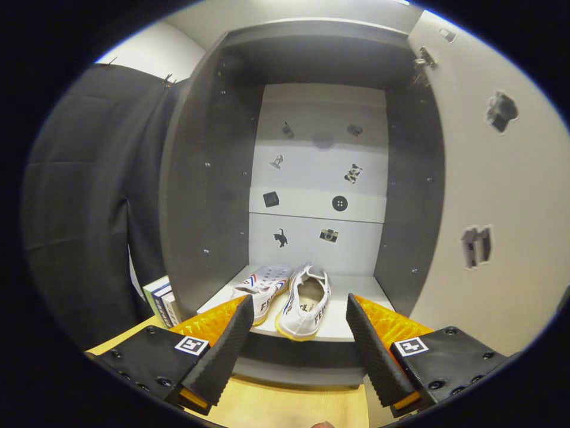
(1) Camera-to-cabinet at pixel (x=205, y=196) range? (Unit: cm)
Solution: roughly 30 centimetres
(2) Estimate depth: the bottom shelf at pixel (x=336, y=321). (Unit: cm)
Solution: roughly 26 centimetres
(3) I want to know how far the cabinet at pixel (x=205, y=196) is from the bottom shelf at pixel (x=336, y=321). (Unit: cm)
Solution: roughly 32 centimetres
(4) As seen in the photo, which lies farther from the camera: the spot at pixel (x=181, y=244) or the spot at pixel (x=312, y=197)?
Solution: the spot at pixel (x=312, y=197)
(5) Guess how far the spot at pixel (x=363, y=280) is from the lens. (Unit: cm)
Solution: roughly 42 centimetres
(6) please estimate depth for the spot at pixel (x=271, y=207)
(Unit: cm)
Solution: roughly 48 centimetres
